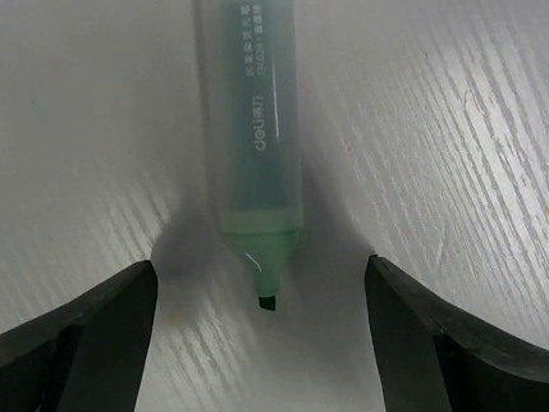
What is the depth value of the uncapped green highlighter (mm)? 140 millimeters.
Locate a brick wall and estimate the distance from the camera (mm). No brick wall in this image.
